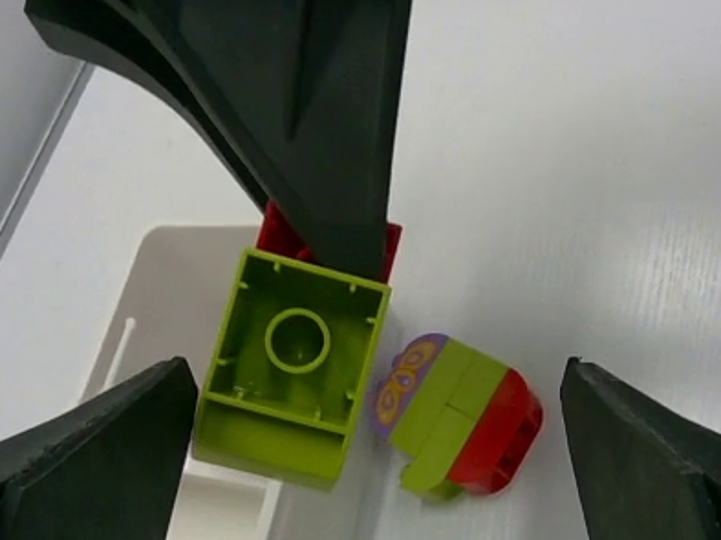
- range delta the spot at (41,63) minus the spot at (698,458): 65.6 centimeters
- sensor-to-spot at (650,363) distance: 35.2 centimeters
- depth reading for the spot at (0,337): 58.6 centimeters
- range to the spot at (516,420): 34.0 centimeters
- closer one (the spot at (110,279), the spot at (335,518)): The spot at (335,518)
